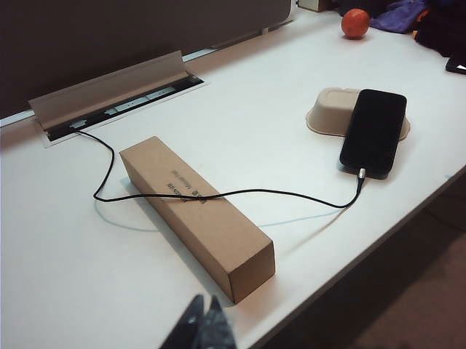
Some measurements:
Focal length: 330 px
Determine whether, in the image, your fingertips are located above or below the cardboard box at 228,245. The fingertips appear below the cardboard box at 228,245 in the image.
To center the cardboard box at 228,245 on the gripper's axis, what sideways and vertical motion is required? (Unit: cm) Move the gripper 0.5cm left and 17.3cm down.
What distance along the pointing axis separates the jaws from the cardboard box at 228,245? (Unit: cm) 22.6cm ahead.
